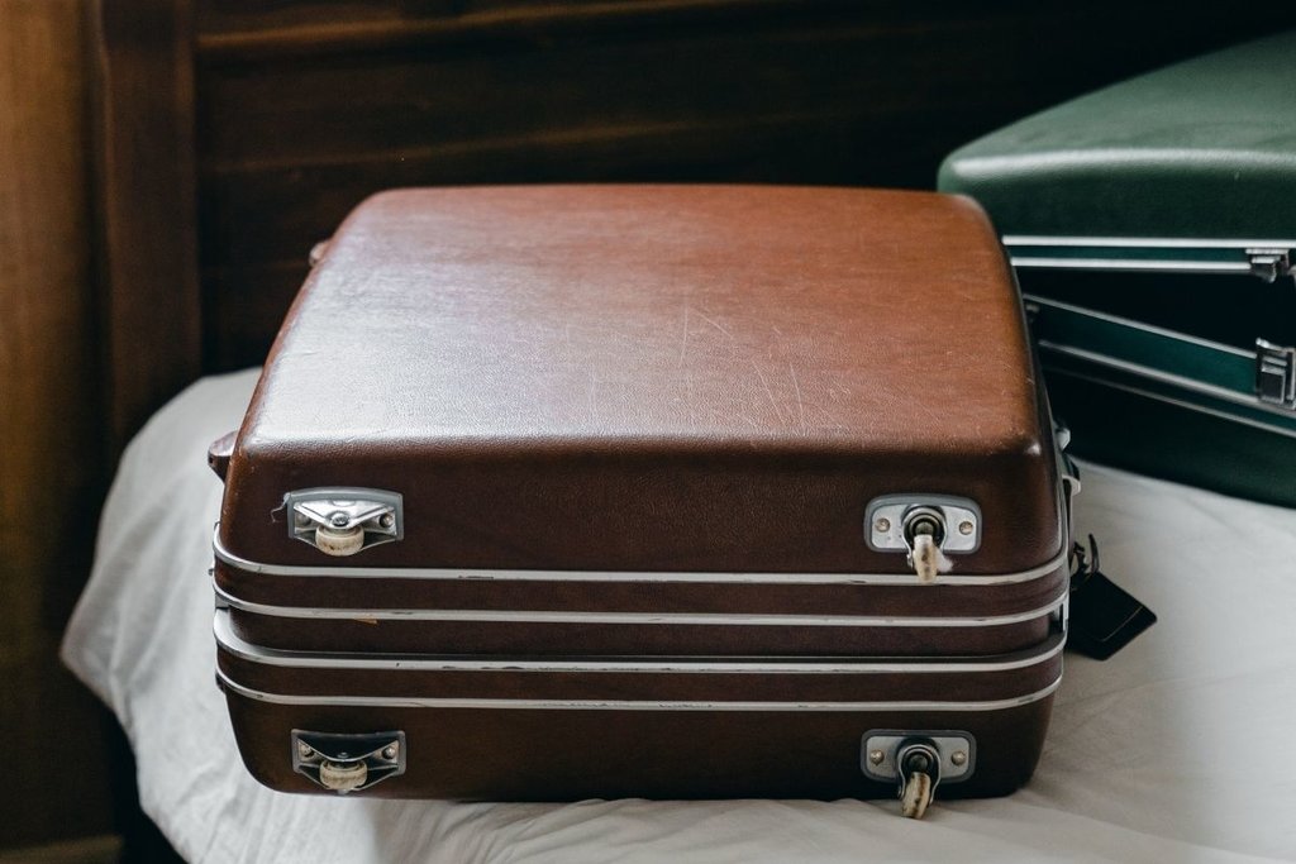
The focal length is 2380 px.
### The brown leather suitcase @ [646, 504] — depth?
122.6 centimetres, roughly.

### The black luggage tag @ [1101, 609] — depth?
142.3 centimetres, roughly.

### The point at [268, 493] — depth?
123.6 centimetres, roughly.

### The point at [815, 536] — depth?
123.2 centimetres, roughly.

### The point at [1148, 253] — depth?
154.9 centimetres, roughly.

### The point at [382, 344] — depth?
135.2 centimetres, roughly.

